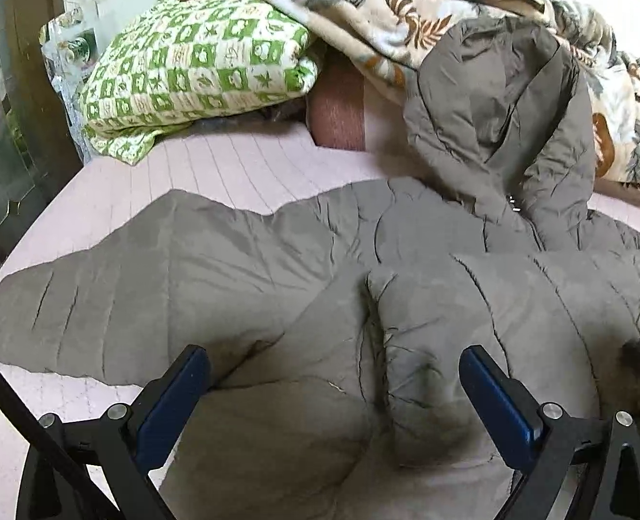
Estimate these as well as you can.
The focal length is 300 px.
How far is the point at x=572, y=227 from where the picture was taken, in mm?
around 234 millimetres
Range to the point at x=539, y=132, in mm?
around 288 millimetres
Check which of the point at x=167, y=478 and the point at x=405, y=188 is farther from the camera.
the point at x=405, y=188
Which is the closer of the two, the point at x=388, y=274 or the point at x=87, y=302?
the point at x=388, y=274
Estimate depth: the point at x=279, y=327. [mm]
around 181 millimetres
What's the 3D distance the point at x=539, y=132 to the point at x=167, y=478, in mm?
around 511 millimetres
